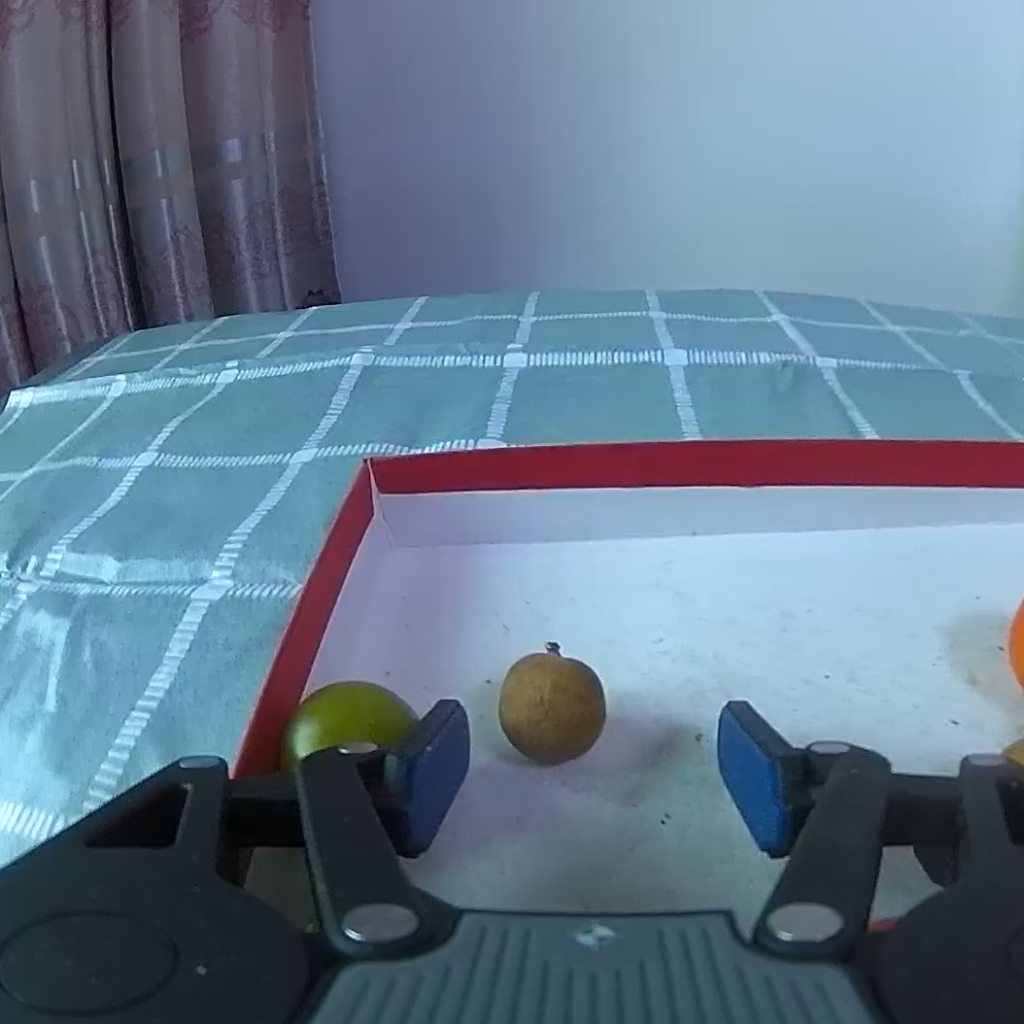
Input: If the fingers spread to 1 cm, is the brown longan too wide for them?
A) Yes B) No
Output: A
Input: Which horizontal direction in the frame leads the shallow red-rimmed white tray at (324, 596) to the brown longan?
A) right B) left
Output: A
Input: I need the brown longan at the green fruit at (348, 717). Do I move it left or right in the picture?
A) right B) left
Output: B
